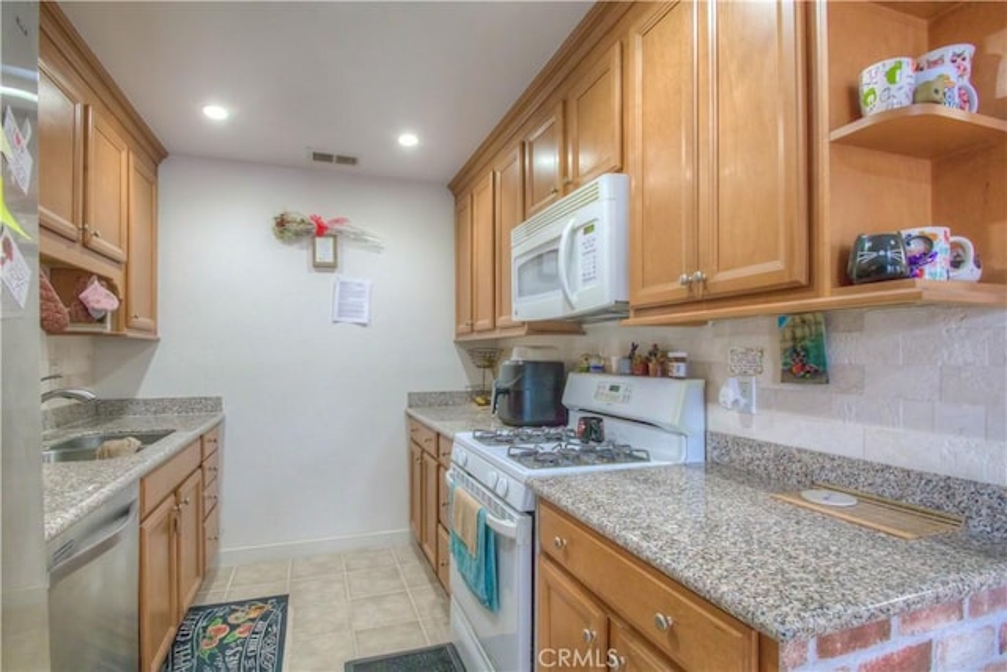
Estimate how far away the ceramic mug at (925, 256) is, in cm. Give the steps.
Edge pixels: (925, 226), (925, 280)
Actual size ≈ 9.8 cm
Apparent size = 280 − 226 = 54 px
Focal length ≈ 510 px
Depth = focal length × actual size ÷ apparent size = 510 × 9.8 ÷ 54 = 92.6 cm
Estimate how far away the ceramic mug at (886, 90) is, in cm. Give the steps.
Edge pixels: (886, 59), (886, 111)
Actual size ≈ 9.8 cm
Apparent size = 111 − 59 = 52 px
Depth = focal length × actual size ÷ apparent size = 510 × 9.8 ÷ 52 = 96.1 cm
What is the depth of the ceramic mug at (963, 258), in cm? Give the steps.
Edge pixels: (965, 236), (965, 281)
Actual size ≈ 8.5 cm
Apparent size = 281 − 236 = 45 px
Depth = focal length × actual size ÷ apparent size = 510 × 8.5 ÷ 45 = 96.3 cm
